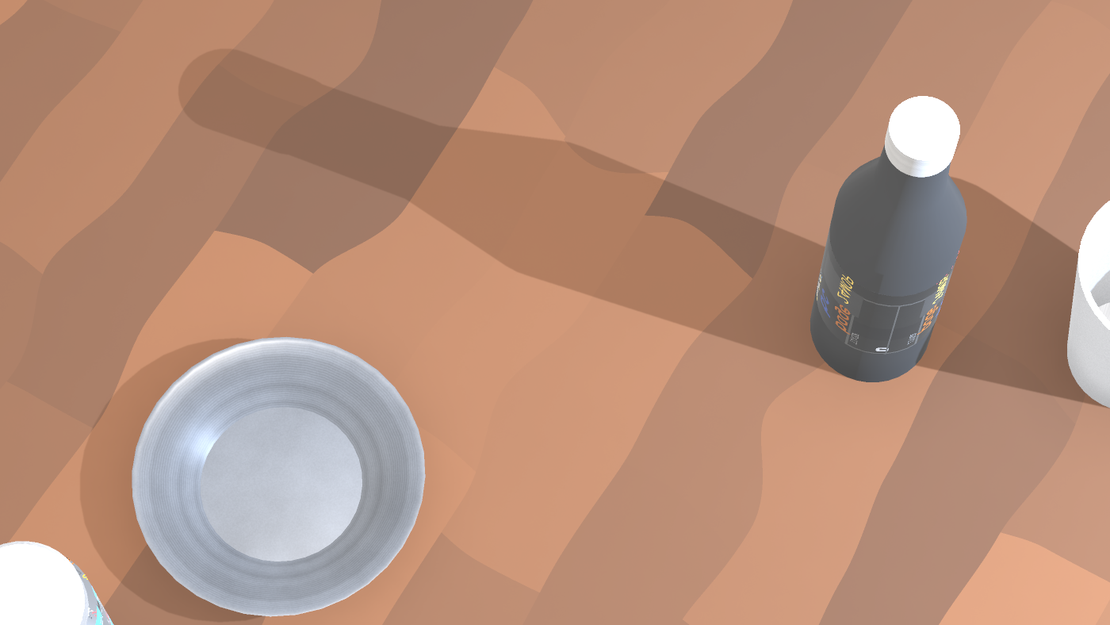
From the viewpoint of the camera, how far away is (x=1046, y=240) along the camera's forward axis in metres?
1.435

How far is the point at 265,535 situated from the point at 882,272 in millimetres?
327

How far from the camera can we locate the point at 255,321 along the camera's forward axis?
4.663 feet

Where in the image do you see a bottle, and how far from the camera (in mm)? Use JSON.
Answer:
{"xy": [891, 248], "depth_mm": 1267}

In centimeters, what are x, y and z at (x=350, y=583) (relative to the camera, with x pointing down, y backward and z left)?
(12.8, -135.4, 9.7)

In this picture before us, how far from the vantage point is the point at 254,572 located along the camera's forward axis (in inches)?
53.75

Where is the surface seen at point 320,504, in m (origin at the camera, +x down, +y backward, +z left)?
(0.093, -1.382, 0.113)

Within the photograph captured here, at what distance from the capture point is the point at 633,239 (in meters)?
1.437

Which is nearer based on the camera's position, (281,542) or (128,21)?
(281,542)

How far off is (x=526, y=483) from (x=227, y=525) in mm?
146

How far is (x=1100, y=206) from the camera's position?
4.732ft

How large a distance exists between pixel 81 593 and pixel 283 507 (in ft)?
0.573

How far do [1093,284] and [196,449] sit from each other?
0.443 meters

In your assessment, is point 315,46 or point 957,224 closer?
point 957,224

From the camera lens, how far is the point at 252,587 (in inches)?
53.46

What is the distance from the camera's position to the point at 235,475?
4.553ft

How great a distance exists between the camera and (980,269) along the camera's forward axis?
4.692 feet

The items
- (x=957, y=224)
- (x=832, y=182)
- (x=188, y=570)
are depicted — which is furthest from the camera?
(x=832, y=182)
